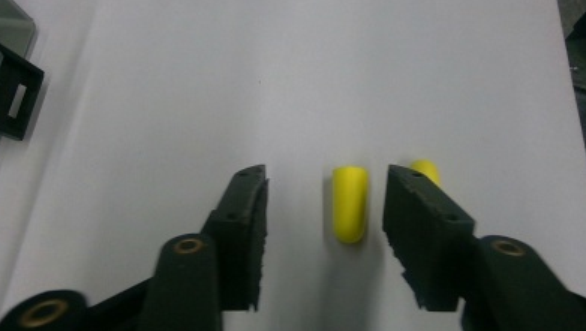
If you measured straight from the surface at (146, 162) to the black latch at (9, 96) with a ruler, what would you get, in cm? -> 4.6 cm
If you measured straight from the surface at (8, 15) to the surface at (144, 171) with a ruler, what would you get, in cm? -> 7.3 cm
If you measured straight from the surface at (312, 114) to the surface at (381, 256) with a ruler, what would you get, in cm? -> 5.9 cm
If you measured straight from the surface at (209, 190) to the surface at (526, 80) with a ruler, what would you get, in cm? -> 13.8 cm
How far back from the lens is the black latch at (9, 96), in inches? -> 4.3 in
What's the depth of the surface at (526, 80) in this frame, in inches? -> 5.4 in
